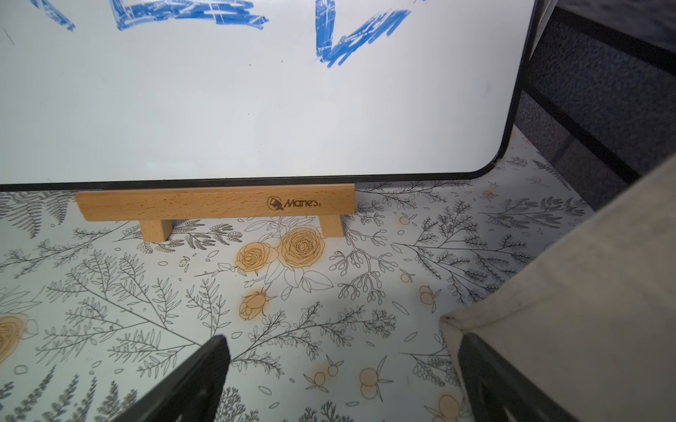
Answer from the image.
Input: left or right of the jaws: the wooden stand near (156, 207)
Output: Left
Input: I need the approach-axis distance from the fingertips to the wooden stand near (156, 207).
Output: 84 millimeters
